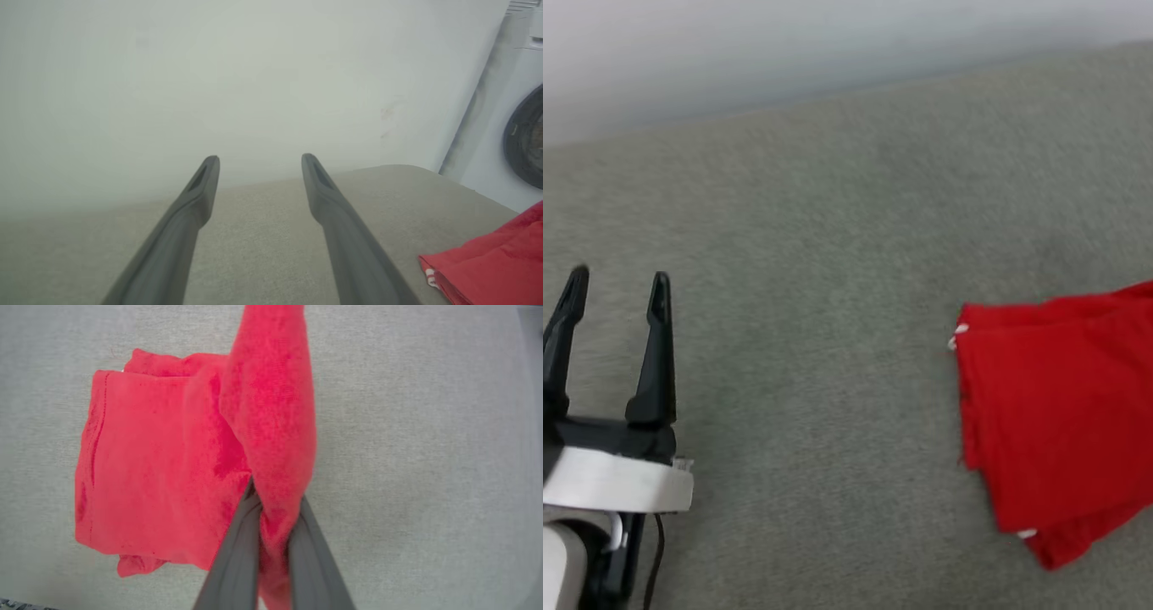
What depth would a depth sensor at the camera report for point <43, 35>, in cm? -> 32.8 centimetres.
Give the depth of point <399, 69> relative to the camera. In cm, please. -> 66.9 centimetres.
From the camera, how far is point <475, 98>, in cm? -> 84.8 centimetres.
